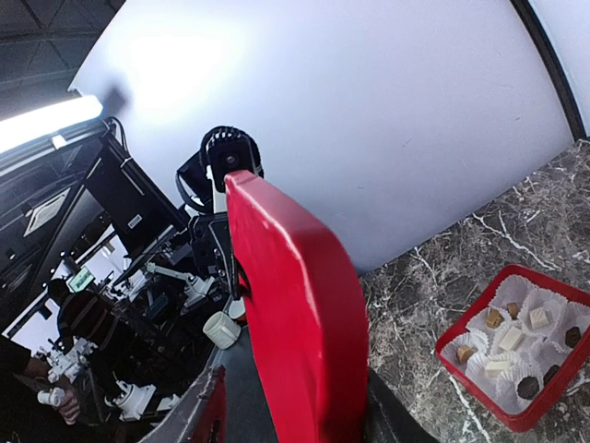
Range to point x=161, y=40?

Looks like 0.634 metres.

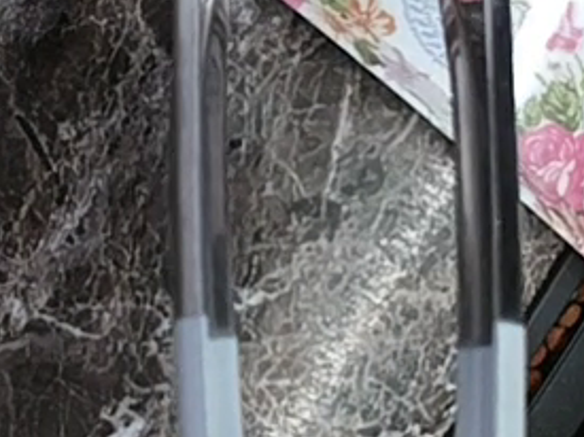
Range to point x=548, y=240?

Looks like 0.202 metres.

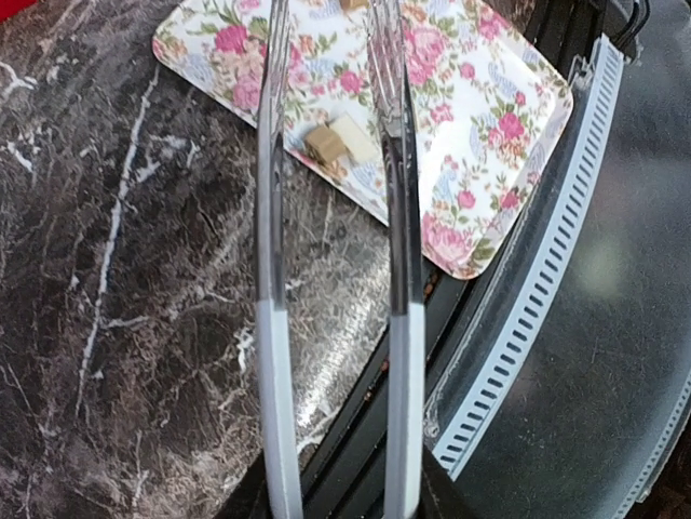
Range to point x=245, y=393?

Looks like 0.247 metres.

